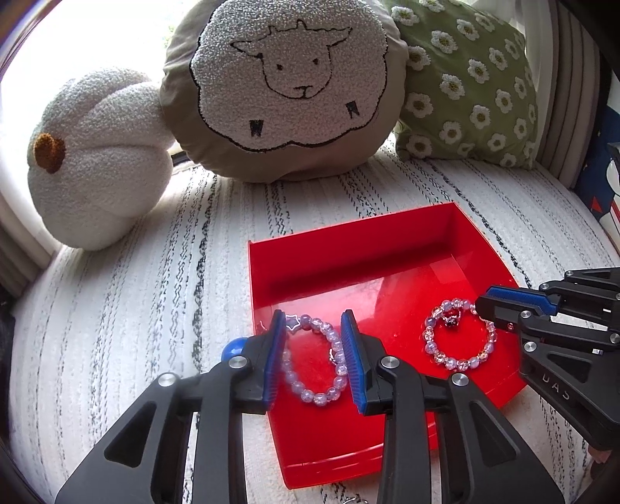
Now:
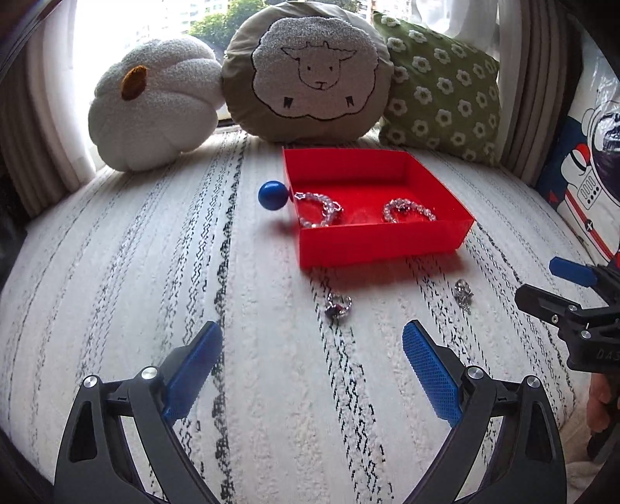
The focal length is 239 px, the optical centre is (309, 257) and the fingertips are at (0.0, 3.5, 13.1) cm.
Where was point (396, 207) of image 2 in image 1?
[443, 319]
